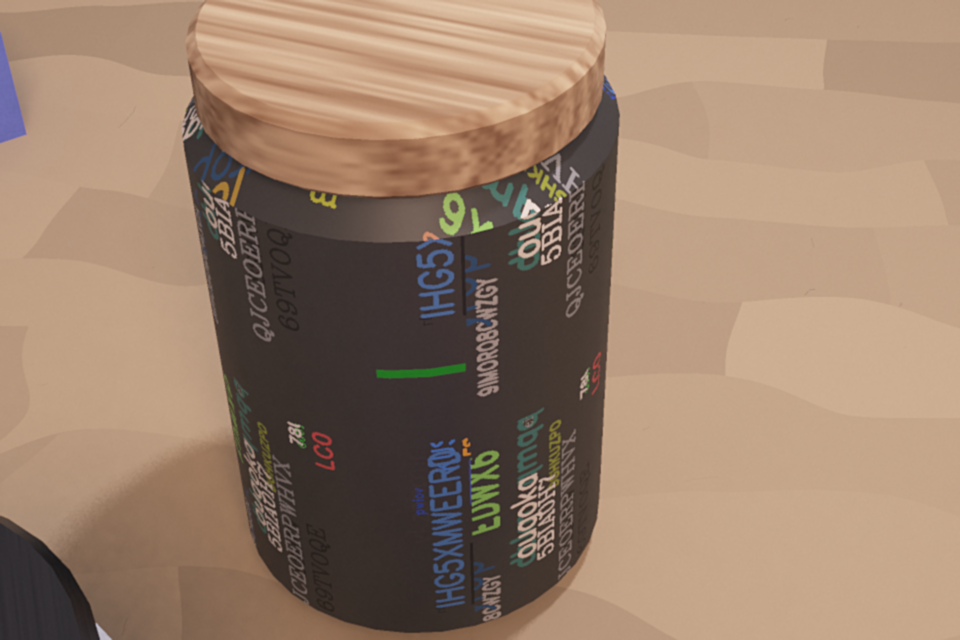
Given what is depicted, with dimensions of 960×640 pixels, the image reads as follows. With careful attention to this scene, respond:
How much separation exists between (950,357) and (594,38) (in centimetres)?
17.4

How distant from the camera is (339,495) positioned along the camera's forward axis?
285 millimetres

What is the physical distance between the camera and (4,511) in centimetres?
34.5

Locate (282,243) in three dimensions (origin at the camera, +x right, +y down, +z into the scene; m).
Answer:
(-0.034, -0.013, 0.249)

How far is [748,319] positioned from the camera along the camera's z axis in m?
0.40

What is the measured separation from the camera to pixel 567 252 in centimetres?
26.0

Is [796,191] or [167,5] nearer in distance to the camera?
[796,191]

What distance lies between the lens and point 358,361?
26.0cm

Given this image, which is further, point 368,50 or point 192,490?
point 192,490

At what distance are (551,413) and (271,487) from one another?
0.06m

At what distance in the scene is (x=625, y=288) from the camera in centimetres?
40.6

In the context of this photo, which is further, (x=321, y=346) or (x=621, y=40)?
(x=621, y=40)

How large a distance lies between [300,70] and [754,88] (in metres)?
0.27

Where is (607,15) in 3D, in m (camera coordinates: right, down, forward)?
(0.046, -0.109, 0.526)

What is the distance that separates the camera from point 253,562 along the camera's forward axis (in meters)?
0.33

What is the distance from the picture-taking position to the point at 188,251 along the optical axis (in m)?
0.42

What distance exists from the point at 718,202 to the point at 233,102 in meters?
0.22

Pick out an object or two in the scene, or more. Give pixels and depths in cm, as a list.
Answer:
- jar (409,291): 24.9 cm
